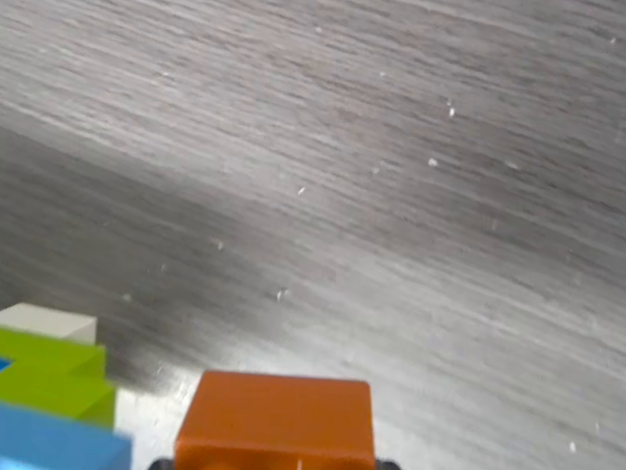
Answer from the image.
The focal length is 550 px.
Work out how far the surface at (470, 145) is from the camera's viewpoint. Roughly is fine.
15 centimetres
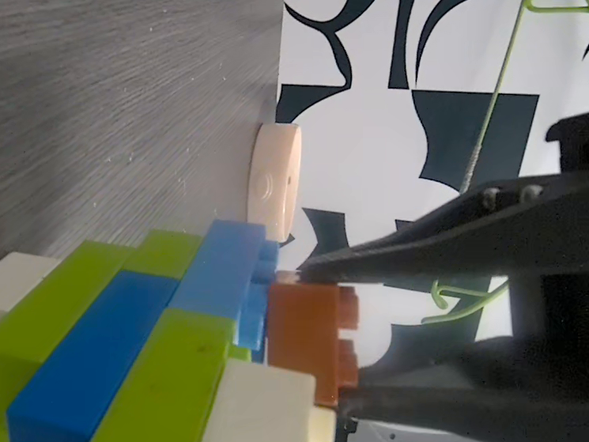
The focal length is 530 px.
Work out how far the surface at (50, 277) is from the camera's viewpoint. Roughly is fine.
13 centimetres
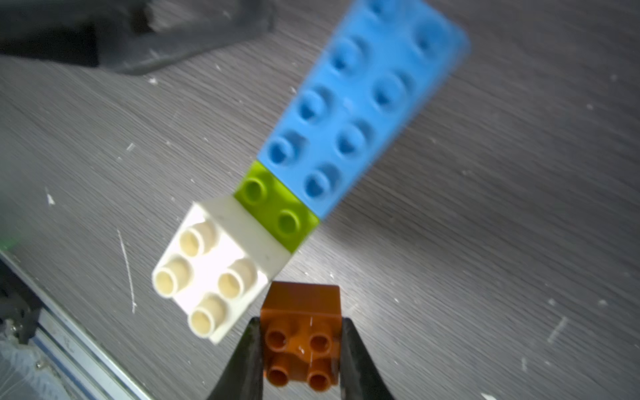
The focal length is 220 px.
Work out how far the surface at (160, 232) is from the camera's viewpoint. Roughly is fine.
20 centimetres
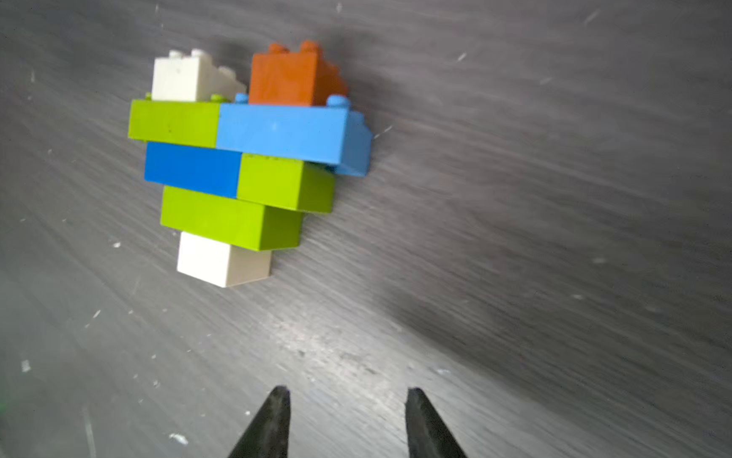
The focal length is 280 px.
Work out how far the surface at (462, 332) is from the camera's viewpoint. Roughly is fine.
12 centimetres
